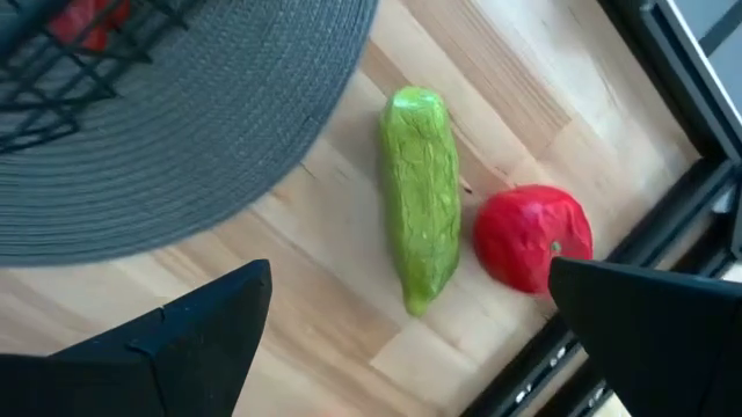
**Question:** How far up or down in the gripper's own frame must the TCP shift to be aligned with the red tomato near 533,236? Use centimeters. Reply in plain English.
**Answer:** The TCP, moving up or down in the gripper's frame to center on the red tomato near 533,236, needs to go 3.0 centimeters down.

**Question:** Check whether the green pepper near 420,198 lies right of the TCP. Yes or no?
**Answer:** yes

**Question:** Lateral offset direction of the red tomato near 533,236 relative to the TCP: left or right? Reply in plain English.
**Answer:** To grasp the red tomato near 533,236, the jaws have to slide right.

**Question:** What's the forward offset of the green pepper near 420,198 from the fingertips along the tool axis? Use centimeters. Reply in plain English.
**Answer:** The approach depth from the fingertips to the green pepper near 420,198 is about 10.1 centimeters.

